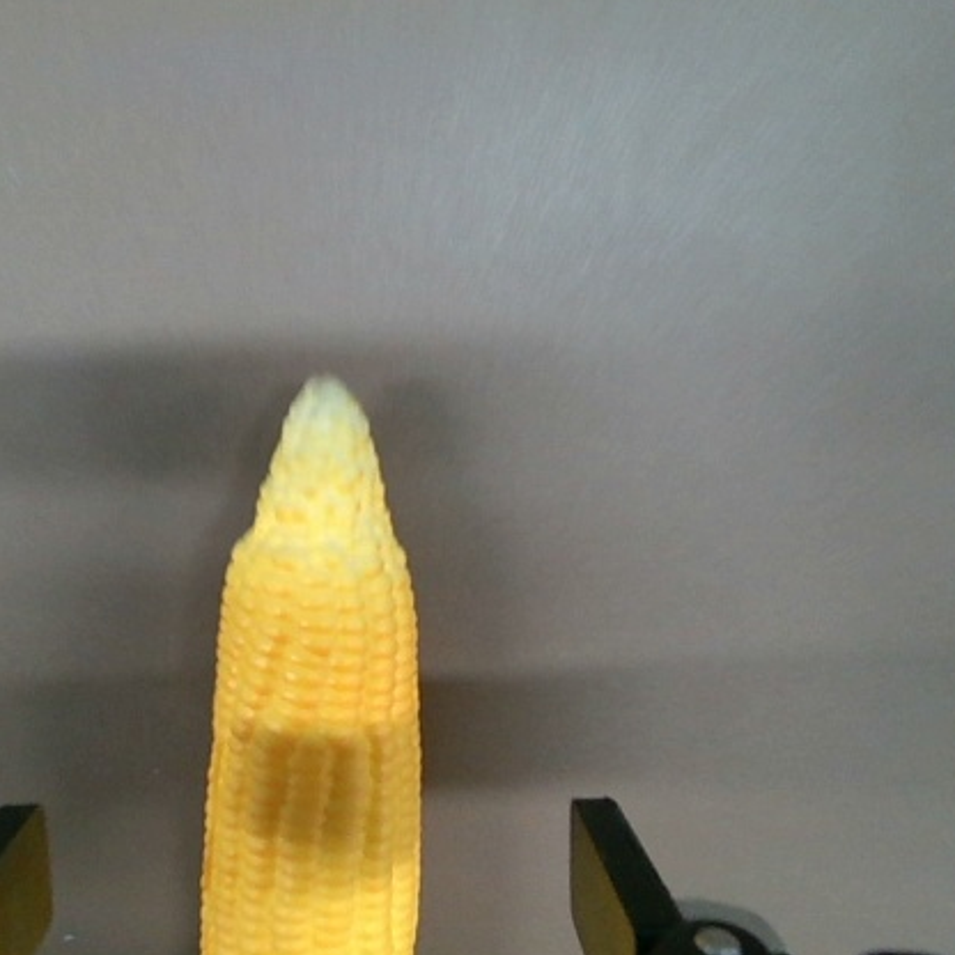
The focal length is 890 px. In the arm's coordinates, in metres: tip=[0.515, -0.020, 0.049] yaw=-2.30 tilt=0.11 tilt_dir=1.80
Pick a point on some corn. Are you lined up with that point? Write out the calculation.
Corn: at (313, 699)
Going straight down, the gripper lands at: (312, 815)
Error right in the picture ~ 0.001 m
Error up in the picture ~ 0.022 m
Picture right, in the arm's axes = (cos(yaw), sin(yaw)) = (cos(-2.30), sin(-2.30)) = (-0.666, -0.746)
Picture up, in the arm's axes = (-sin(yaw), cos(yaw)) = (0.746, -0.666)
Move = error right * picture right + error up * picture up = 0.001 * (-0.666, -0.746) + 0.022 * (0.746, -0.666) = (0.016, -0.015) m
Goal = tip + move = (0.515, -0.020) + (0.016, -0.015) = (0.531, -0.035) m
Length of the move = sqrt(0.016**2 + (-0.015)**2) = 0.022 m
Lined up (within 0.02 m)? 0.022 >= 0.02, so no
